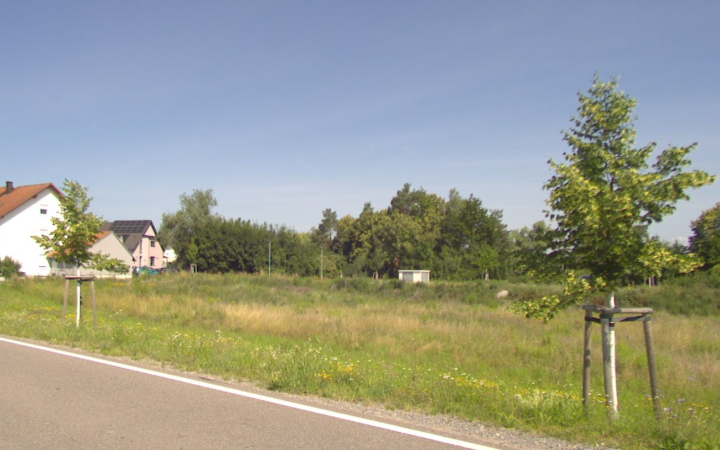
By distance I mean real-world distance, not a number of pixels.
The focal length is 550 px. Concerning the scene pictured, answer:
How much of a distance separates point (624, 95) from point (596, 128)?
451 millimetres

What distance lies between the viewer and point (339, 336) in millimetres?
27142

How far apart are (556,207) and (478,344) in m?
18.0

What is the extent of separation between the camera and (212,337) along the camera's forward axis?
28.3m

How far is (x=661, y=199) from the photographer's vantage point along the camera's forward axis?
631 centimetres

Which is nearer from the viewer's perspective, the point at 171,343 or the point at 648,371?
the point at 648,371

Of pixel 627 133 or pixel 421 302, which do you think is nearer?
pixel 627 133

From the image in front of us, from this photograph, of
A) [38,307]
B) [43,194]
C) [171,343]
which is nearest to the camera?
[171,343]

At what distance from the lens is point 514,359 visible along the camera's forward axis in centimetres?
2186

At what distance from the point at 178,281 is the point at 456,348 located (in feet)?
131

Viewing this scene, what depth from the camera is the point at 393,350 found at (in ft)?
81.1

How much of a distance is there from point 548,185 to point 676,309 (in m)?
42.8

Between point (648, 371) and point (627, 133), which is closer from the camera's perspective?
point (627, 133)

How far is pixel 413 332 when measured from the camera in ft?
97.4

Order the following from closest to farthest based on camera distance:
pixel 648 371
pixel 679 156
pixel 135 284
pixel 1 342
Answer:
pixel 679 156, pixel 1 342, pixel 648 371, pixel 135 284

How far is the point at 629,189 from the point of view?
6099mm

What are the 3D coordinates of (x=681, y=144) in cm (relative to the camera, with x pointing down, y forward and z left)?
(-81, 641, -338)

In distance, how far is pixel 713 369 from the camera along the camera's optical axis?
20111mm

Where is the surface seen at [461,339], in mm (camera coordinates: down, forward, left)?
(5402, 27307, -4808)

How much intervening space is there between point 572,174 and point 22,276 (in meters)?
57.9

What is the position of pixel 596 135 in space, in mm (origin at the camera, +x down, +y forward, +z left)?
(-1023, 7001, -2758)

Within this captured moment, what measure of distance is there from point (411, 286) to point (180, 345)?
3845 cm

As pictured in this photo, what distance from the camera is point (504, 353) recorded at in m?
23.1
